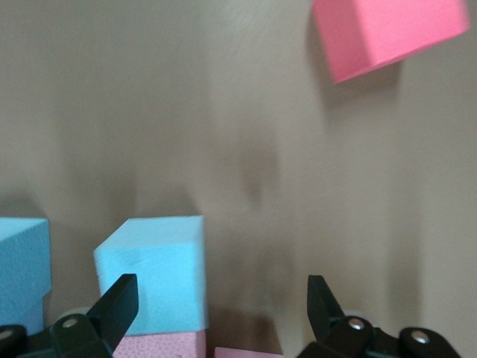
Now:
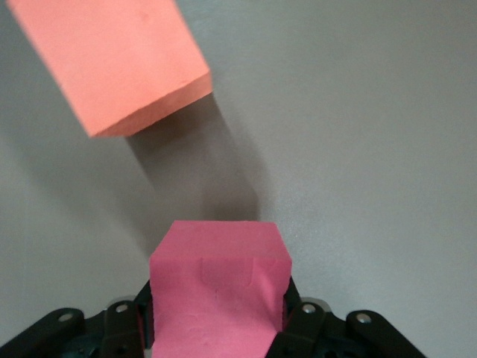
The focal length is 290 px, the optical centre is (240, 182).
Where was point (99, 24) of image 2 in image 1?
out of view
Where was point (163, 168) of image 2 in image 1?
out of view
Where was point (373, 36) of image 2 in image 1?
out of view
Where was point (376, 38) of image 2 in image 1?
out of view
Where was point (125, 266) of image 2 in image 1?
[301, 32]
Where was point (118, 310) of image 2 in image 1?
on the gripper
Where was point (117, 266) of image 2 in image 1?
[294, 29]
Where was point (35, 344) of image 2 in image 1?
on the gripper
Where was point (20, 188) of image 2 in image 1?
out of view
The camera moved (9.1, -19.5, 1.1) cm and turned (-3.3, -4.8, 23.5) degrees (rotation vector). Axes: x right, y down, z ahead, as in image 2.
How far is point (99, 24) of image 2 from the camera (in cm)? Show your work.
Match in image 1: out of view, so can't triangulate
Depth by eye ≈ 11.8 cm
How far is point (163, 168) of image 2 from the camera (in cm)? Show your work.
Match in image 1: out of view, so can't triangulate
Depth by eye ≈ 18.8 cm
